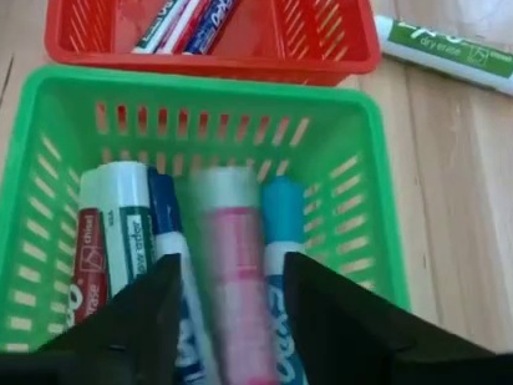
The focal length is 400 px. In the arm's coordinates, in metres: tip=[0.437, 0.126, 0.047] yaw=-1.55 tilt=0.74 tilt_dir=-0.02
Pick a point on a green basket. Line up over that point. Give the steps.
Green basket: pixel (184, 123)
Where the gripper would land: (224, 298)
Offset right in the image: about -0.015 m
Offset up in the image: about 0.056 m
Image right, in the arm's axes = (cos(yaw), sin(yaw)) = (cos(-1.55), sin(-1.55)) = (0.021, -1.000)
Image up, in the arm's axes = (-sin(yaw), cos(yaw)) = (1.000, 0.021)
Move = offset right * image right + offset up * image up = -0.015 * (0.021, -1.000) + 0.056 * (1.000, 0.021) = (0.056, 0.016) m
New position = tip + move = (0.437, 0.126) + (0.056, 0.016) = (0.493, 0.142) m
Distance to move = sqrt(0.056^2 + 0.016^2) = 0.058 m
Already lined up (within 0.02 m)? 0.058 >= 0.02, so no
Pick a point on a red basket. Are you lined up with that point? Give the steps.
Red basket: pixel (298, 38)
Where the gripper would land: (224, 298)
Offset right in the image: about 0.039 m
Offset up in the image: about 0.121 m
Image right, in the arm's axes = (cos(yaw), sin(yaw)) = (cos(-1.55), sin(-1.55)) = (0.021, -1.000)
Image up, in the arm's axes = (-sin(yaw), cos(yaw)) = (1.000, 0.021)
Move = offset right * image right + offset up * image up = 0.039 * (0.021, -1.000) + 0.121 * (1.000, 0.021) = (0.122, -0.036) m
New position = tip + move = (0.437, 0.126) + (0.122, -0.036) = (0.559, 0.090) m
Distance to move = sqrt(0.122^2 + (-0.036)^2) = 0.127 m
Lined up (within 0.02 m)? 0.127 >= 0.02, so no
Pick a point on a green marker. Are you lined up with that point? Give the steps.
Green marker: pixel (151, 39)
Where the gripper would land: (224, 298)
Offset right in the image: about -0.031 m
Offset up in the image: about 0.118 m
Image right, in the arm's axes = (cos(yaw), sin(yaw)) = (cos(-1.55), sin(-1.55)) = (0.021, -1.000)
Image up, in the arm's axes = (-sin(yaw), cos(yaw)) = (1.000, 0.021)
Move = offset right * image right + offset up * image up = -0.031 * (0.021, -1.000) + 0.118 * (1.000, 0.021) = (0.117, 0.033) m
New position = tip + move = (0.437, 0.126) + (0.117, 0.033) = (0.554, 0.159) m
Distance to move = sqrt(0.117^2 + 0.033^2) = 0.122 m
Lined up (within 0.02 m)? 0.122 >= 0.02, so no
